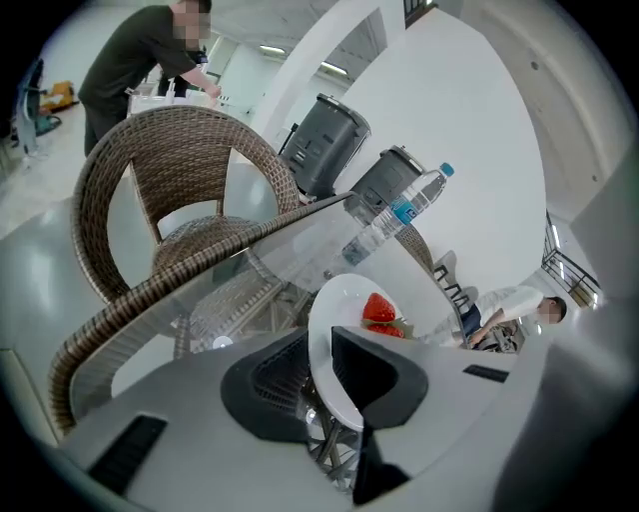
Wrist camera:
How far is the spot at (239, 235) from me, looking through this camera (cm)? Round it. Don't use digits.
Eleven centimetres.

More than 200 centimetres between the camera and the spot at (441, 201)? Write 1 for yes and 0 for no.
0

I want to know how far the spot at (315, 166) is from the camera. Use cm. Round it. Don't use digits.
One hundred twenty centimetres.

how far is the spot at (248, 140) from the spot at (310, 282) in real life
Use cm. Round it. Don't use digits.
Forty-two centimetres.

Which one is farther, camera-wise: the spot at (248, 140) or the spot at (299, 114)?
The spot at (299, 114).

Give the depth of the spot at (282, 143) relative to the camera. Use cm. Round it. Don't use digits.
Two hundred forty-five centimetres.

